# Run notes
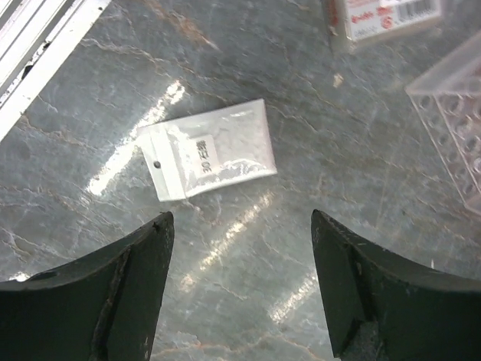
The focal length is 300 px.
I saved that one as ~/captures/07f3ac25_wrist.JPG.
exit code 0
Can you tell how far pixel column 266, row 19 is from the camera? About 20.9 centimeters
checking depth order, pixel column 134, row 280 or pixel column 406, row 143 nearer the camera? Pixel column 134, row 280
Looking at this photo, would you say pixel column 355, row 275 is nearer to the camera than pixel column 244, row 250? Yes
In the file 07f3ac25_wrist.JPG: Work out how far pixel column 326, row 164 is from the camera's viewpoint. About 24.5 centimeters
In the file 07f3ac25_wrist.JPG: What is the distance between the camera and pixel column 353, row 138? About 24.1 centimeters
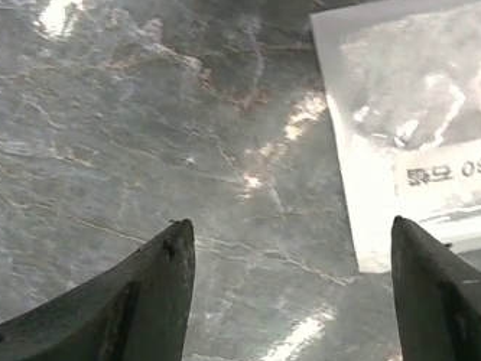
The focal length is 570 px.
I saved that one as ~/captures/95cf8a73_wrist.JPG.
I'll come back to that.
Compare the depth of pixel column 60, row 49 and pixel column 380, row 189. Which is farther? Pixel column 380, row 189
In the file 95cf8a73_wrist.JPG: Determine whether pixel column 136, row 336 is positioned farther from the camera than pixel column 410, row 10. No
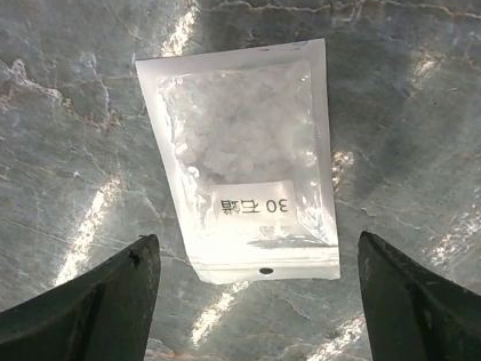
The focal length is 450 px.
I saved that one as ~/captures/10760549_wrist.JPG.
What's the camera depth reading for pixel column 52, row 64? About 14.9 centimeters
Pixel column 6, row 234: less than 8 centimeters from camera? No
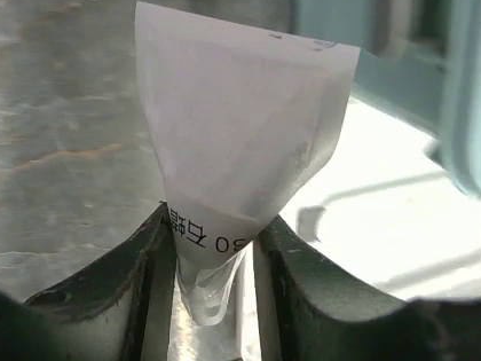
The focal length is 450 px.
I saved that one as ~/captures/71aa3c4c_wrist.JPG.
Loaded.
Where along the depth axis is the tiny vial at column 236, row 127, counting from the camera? About 10.0 centimeters
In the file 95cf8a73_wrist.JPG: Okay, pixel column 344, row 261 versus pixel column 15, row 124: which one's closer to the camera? Pixel column 15, row 124
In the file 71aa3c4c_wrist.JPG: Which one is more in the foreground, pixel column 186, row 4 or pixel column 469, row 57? Pixel column 469, row 57
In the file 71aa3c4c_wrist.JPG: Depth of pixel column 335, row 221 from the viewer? About 33.0 centimeters
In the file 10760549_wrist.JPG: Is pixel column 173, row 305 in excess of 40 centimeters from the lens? No
